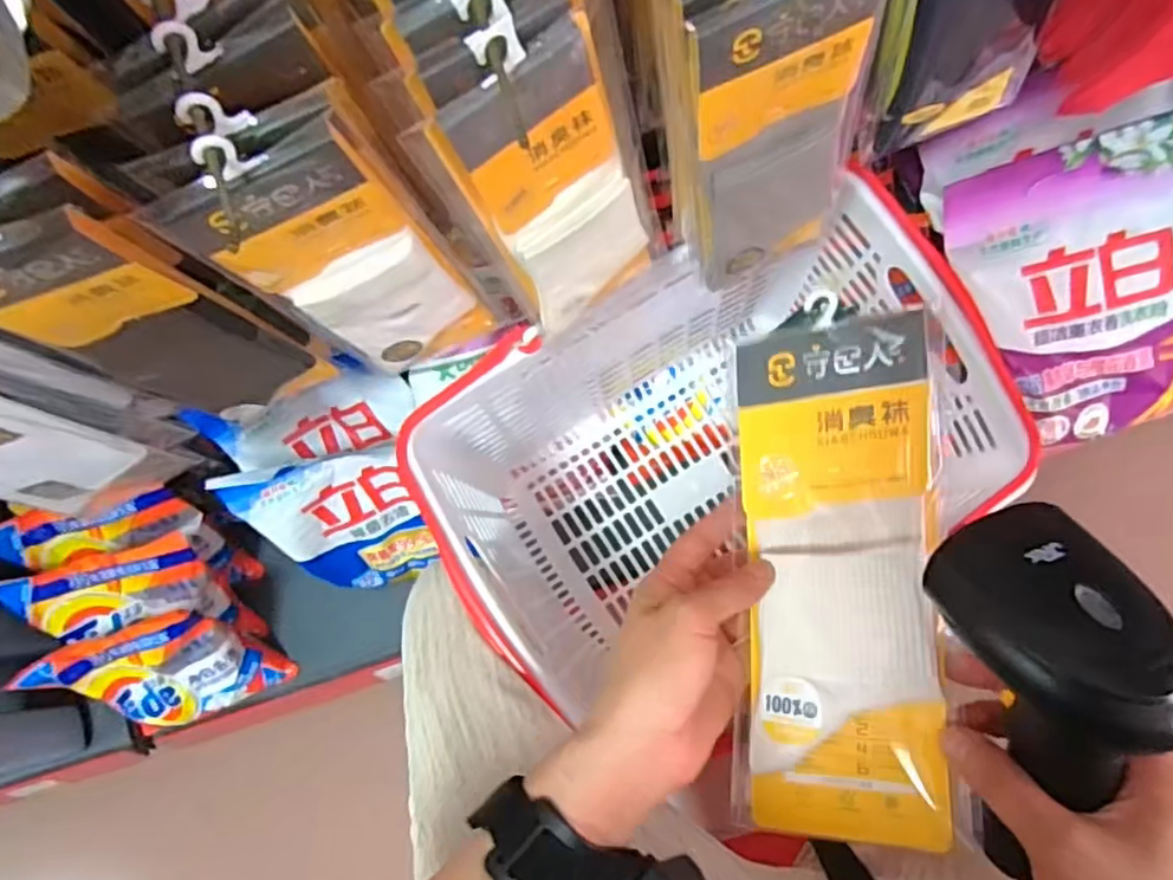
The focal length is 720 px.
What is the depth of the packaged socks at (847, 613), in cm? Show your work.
Endpoints: (834, 323), (857, 845)
Actual size ~ 24.2 cm
Size in the image = sqrt((857 - 834)**2 + (845 - 323)**2) = 523 px
Depth = focal length * actual size / size in the image = 720 * 24.2 / 523 = 33.3 cm
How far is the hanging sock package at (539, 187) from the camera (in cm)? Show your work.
Endpoints: (504, 71), (628, 278)
Actual size ~ 13.3 cm
Size in the image = sqrt((628 - 504)**2 + (278 - 71)**2) = 241 px
Depth = focal length * actual size / size in the image = 720 * 13.3 / 241 = 39.7 cm
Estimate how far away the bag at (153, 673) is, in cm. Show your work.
Endpoints: (10, 688), (296, 665)
Actual size ~ 31.4 cm
Size in the image = sqrt((296 - 10)**2 + (688 - 665)**2) = 287 px
Depth = focal length * actual size / size in the image = 720 * 31.4 / 287 = 78.8 cm
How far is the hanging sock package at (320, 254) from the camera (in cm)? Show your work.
Endpoints: (180, 151), (486, 342)
Actual size ~ 21.4 cm
Size in the image = sqrt((486 - 180)**2 + (342 - 151)**2) = 361 px
Depth = focal length * actual size / size in the image = 720 * 21.4 / 361 = 42.7 cm
